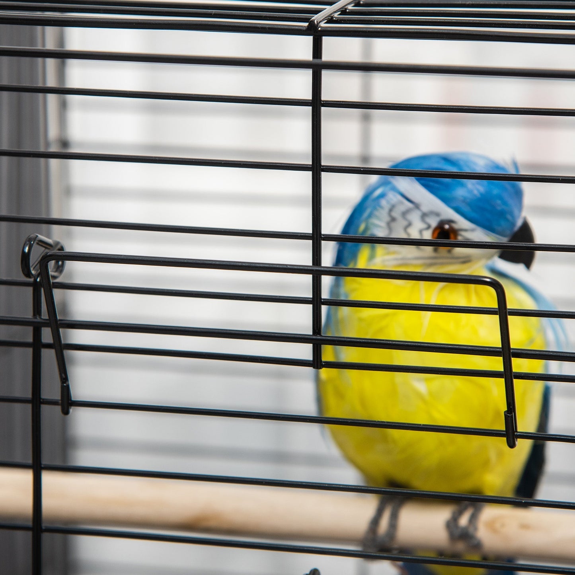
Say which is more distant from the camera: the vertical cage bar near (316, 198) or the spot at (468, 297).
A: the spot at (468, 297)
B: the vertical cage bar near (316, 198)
A: the spot at (468, 297)

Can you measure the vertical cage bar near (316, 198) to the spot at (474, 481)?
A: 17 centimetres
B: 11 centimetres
B: 11 centimetres

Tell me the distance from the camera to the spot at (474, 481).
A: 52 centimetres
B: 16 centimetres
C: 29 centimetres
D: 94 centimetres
C: 29 centimetres

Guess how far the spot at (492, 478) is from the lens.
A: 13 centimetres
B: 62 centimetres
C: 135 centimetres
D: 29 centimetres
D: 29 centimetres

